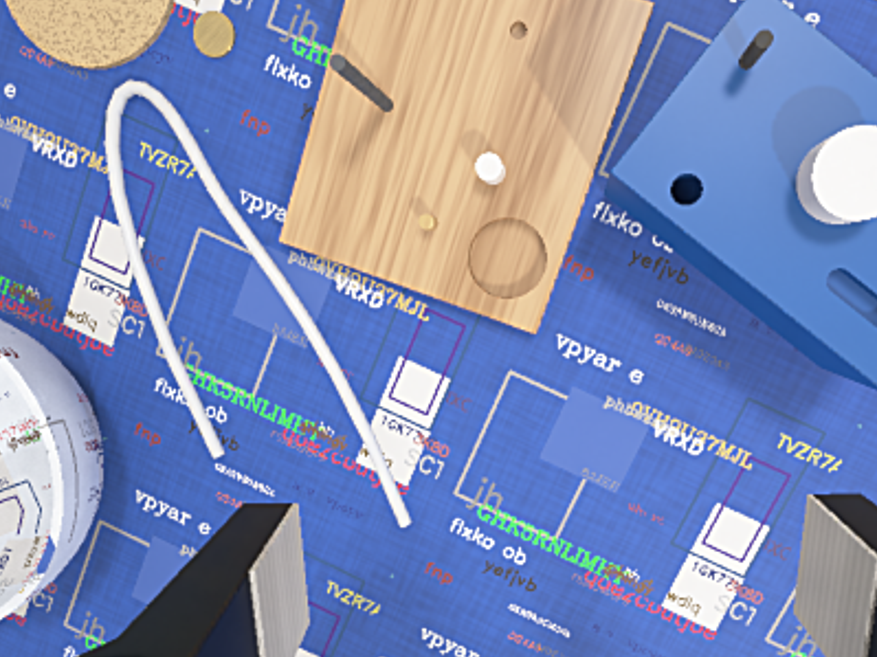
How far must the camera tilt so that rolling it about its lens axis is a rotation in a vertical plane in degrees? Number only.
77
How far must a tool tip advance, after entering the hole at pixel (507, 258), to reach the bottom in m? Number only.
0.007
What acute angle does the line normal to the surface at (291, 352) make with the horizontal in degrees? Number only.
90
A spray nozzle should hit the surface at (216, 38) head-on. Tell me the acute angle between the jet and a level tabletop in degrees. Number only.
90
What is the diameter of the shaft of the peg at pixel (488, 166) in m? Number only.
0.011
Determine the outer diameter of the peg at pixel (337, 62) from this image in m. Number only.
0.006
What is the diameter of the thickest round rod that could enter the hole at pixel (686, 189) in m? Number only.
0.011
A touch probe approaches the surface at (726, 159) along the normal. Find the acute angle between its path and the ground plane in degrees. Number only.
90
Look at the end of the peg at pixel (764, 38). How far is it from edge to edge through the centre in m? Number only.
0.005
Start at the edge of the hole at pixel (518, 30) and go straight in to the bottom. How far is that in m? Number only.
0.005
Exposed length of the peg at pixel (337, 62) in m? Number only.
0.061
